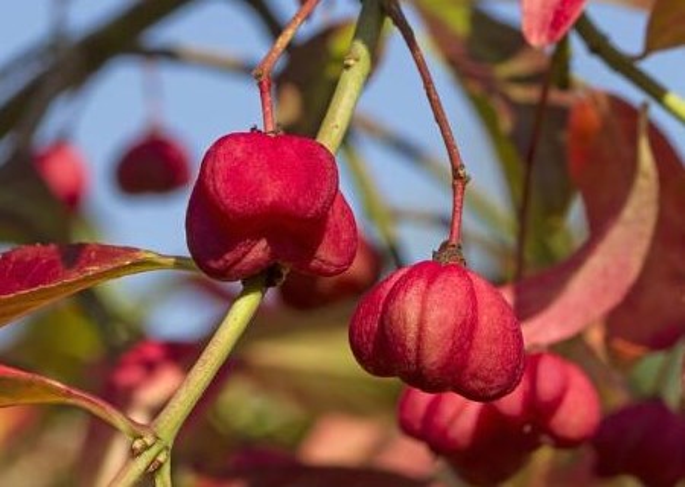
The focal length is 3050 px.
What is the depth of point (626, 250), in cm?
28.0
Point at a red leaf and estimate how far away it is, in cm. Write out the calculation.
Location: (592, 267)
Edges: (527, 346), (656, 178)
Size in pixels = sqrt((656 - 527)^2 + (346 - 178)^2) = 212 px
Real size: about 1.9 cm
Depth = focal length * real size / size in pixels = 3050 * 1.9 / 212 = 27.3 cm
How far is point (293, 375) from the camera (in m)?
0.353
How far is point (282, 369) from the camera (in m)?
0.349
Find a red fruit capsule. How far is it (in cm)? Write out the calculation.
Location: (268, 209)
Edges: (191, 198), (353, 219)
Size in pixels = sqrt((353 - 191)^2 + (219 - 198)^2) = 163 px
Real size: about 1.3 cm
Depth = focal length * real size / size in pixels = 3050 * 1.3 / 163 = 24.3 cm
